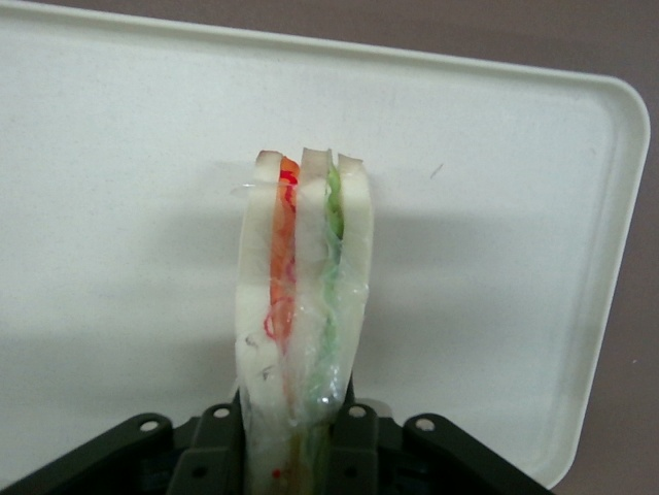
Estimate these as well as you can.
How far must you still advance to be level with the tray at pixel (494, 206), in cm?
roughly 6.6 cm
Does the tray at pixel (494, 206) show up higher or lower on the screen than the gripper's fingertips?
higher
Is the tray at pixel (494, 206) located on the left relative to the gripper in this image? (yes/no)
no
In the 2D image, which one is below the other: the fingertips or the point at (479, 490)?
the point at (479, 490)
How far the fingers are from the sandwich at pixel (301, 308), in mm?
roughly 53 mm
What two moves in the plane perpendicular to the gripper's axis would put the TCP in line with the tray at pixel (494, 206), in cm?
right: 10.2 cm, up: 6.7 cm
